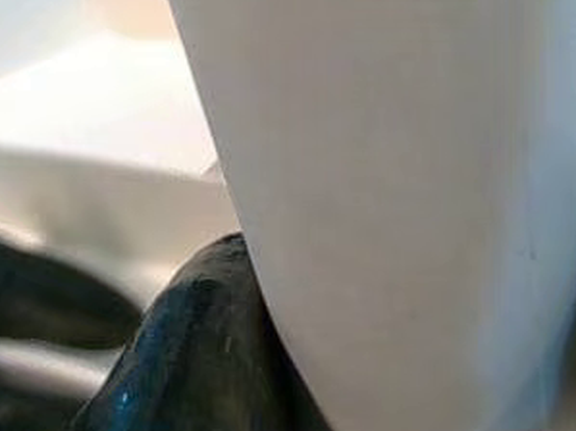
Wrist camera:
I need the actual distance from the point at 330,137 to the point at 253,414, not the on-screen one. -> 0.027 meters
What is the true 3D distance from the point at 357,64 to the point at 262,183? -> 0.015 meters
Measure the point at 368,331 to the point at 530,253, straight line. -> 0.016 meters
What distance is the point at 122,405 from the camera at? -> 0.065 meters
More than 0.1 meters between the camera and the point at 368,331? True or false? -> false
